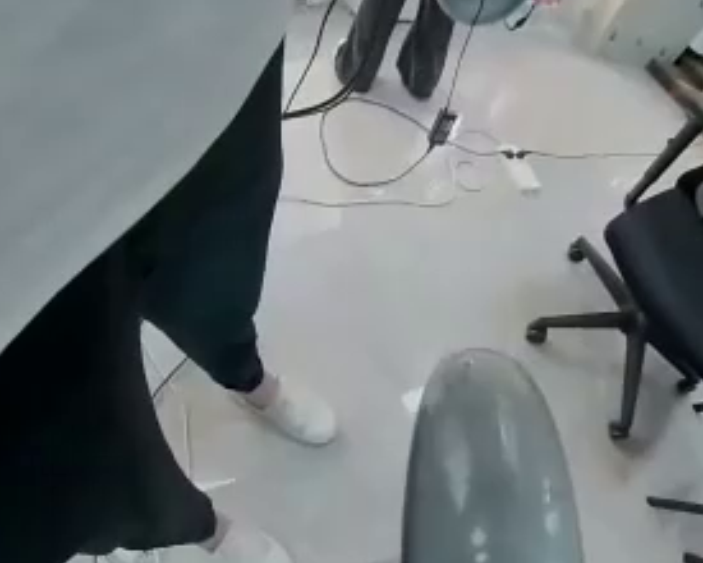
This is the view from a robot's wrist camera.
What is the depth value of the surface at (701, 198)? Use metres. Maybe 0.827m.
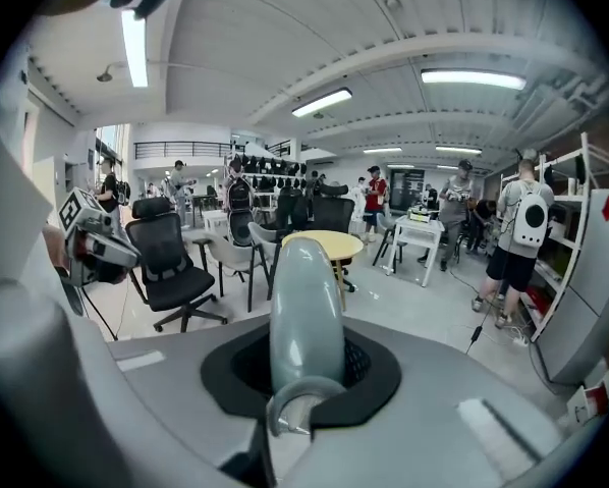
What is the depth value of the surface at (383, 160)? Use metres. Maybe 5.171m.
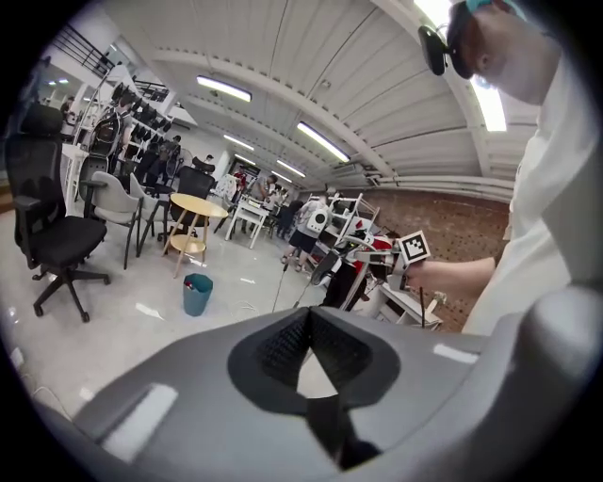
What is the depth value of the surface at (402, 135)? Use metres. Maybe 1.642m.
